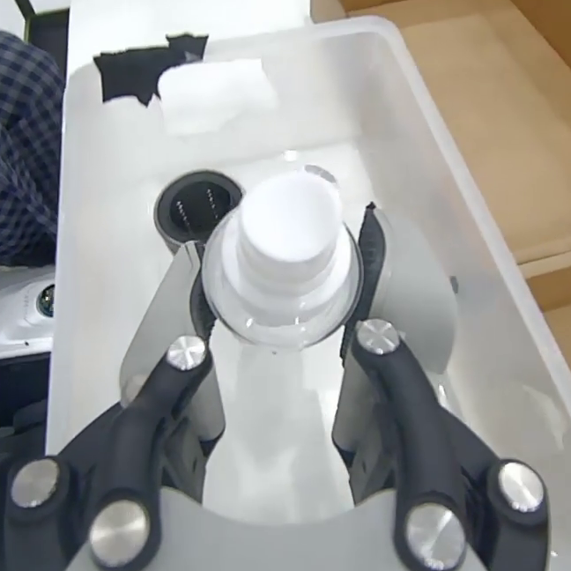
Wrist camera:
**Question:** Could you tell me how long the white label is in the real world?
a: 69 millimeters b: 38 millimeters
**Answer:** a

